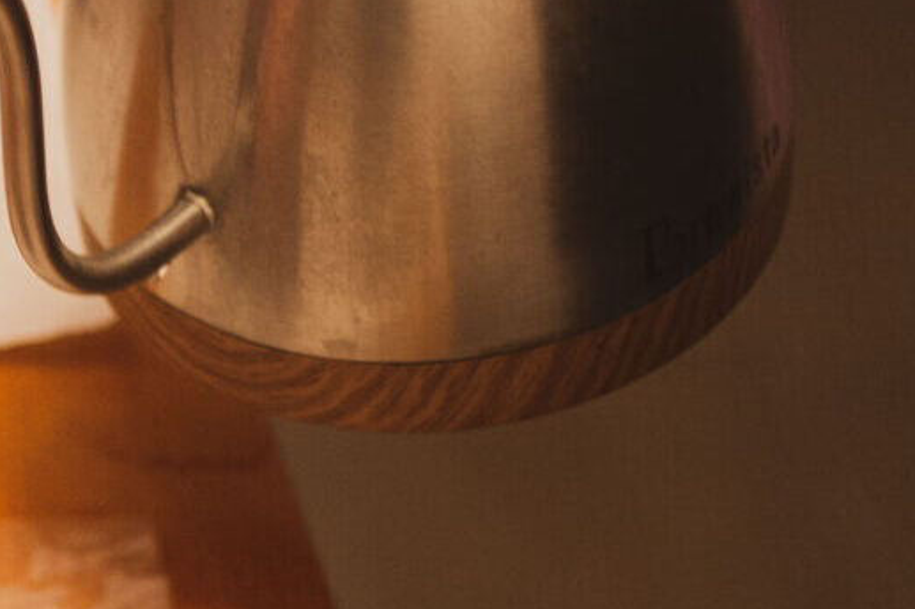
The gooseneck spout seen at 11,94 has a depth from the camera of 41.3in.
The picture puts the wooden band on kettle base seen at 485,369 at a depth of 42.6in.
